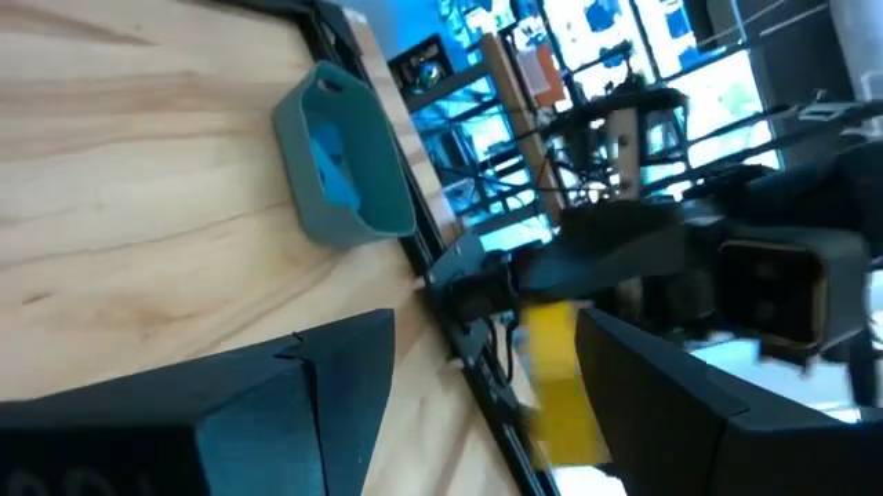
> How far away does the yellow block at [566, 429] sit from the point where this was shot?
10 cm
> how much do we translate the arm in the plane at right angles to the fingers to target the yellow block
right by 2 cm; down by 2 cm
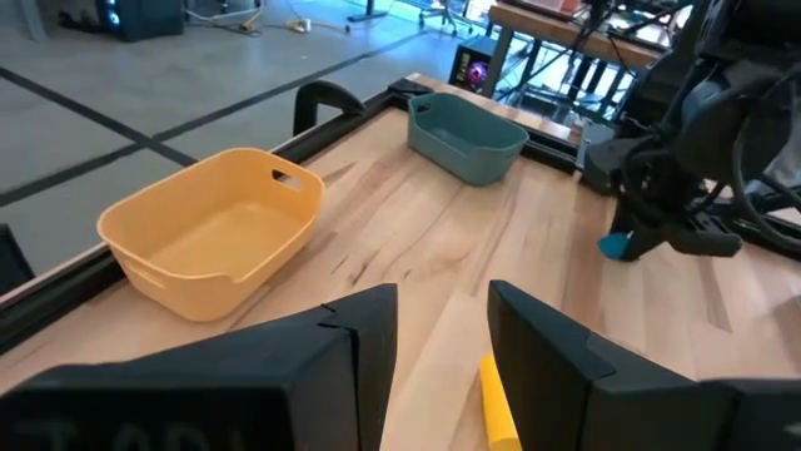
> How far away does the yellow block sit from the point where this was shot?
25 cm
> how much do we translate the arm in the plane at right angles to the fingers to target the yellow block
right by 5 cm; down by 15 cm
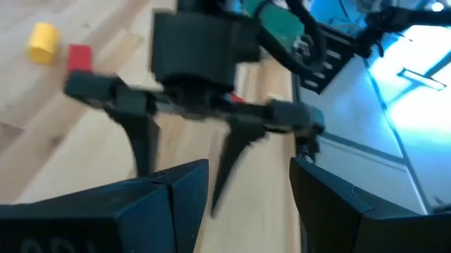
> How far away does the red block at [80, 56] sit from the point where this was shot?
35 cm
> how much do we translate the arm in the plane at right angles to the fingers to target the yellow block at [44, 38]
left by 28 cm; up by 7 cm
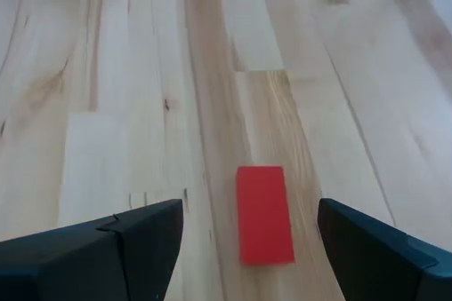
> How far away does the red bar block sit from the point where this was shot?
17 cm
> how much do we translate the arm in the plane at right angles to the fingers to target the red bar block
right by 1 cm; down by 4 cm
